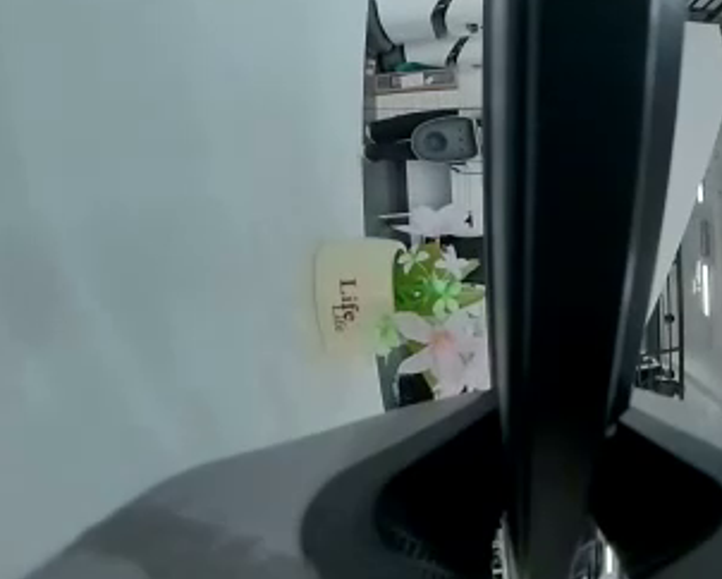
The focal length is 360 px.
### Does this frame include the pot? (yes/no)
Yes.

